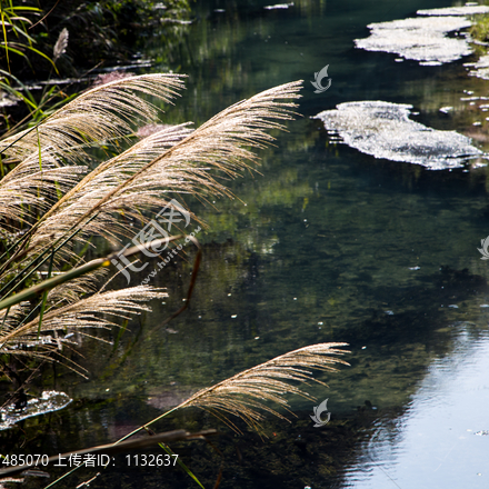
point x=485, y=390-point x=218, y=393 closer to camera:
Point x=218, y=393.
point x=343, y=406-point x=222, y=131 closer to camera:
Point x=222, y=131.
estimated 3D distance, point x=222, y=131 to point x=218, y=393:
0.35 metres.
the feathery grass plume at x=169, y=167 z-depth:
1.23 metres.
